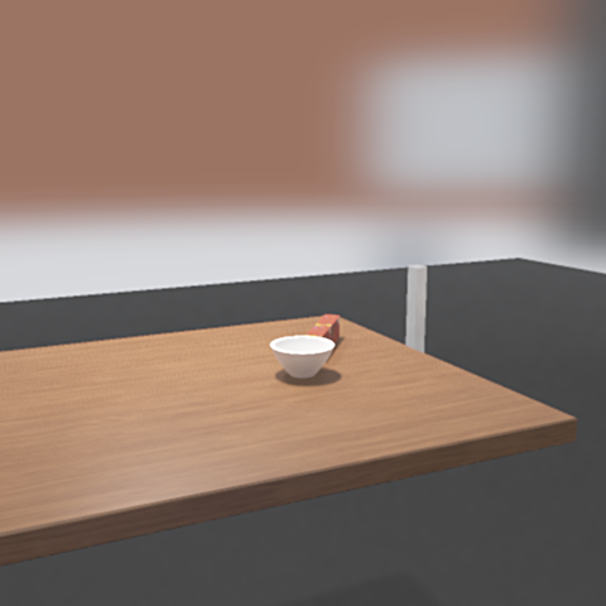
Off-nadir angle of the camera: 78°
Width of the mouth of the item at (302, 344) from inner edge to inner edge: 0.078 m
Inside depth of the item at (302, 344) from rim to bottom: 0.037 m
